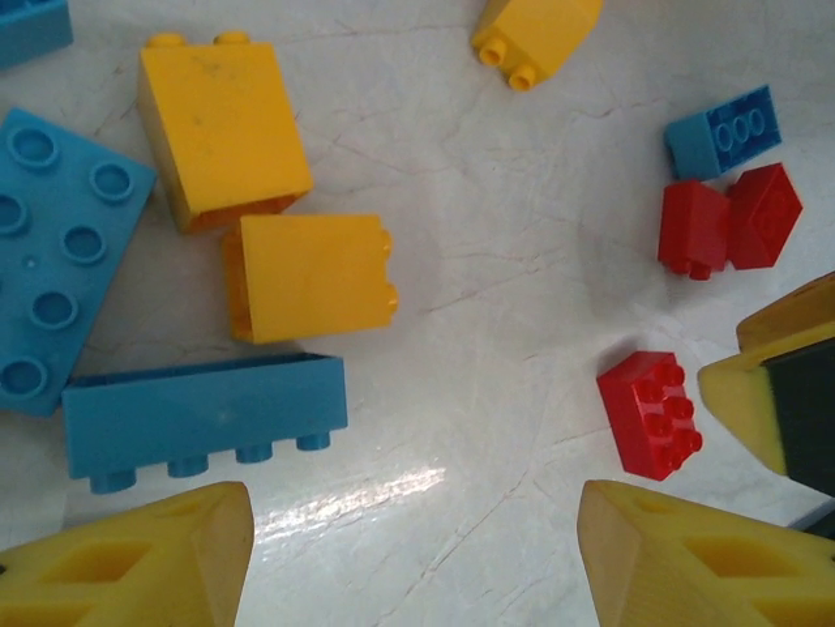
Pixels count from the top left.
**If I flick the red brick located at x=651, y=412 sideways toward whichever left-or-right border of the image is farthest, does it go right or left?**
Left

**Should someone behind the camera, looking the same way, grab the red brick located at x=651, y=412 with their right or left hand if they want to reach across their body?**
Left

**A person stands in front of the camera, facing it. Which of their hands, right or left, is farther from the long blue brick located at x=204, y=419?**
Left

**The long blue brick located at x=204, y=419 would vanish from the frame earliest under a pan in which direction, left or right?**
Right

